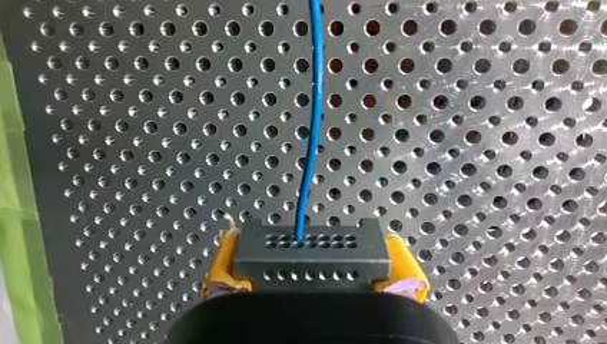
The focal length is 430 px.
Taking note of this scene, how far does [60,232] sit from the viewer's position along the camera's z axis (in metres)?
0.32

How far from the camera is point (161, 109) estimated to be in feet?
0.91

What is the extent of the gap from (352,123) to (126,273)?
20.5 cm

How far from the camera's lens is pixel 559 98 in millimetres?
238

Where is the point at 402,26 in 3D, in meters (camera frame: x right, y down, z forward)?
(0.054, -0.086, 0.237)

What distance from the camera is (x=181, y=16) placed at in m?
0.25

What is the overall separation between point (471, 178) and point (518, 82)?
60mm

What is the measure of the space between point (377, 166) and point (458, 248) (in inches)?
2.99

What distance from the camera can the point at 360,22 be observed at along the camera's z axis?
0.785 ft

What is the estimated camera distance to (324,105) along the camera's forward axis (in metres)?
0.26

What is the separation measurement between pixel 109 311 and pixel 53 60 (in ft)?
0.63

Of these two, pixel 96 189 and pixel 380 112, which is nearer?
pixel 380 112

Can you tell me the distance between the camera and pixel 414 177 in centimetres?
26.6

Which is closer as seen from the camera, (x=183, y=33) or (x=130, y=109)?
(x=183, y=33)

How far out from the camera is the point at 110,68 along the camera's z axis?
27.3 cm

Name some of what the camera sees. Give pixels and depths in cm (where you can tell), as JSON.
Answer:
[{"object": "dark connector", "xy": [311, 251]}, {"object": "tabletop", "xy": [464, 144], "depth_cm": 25.4}, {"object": "blue cable", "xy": [317, 108]}]

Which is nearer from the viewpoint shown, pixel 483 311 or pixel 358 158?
pixel 358 158

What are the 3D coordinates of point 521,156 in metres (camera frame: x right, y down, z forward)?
(0.127, -0.016, 0.254)
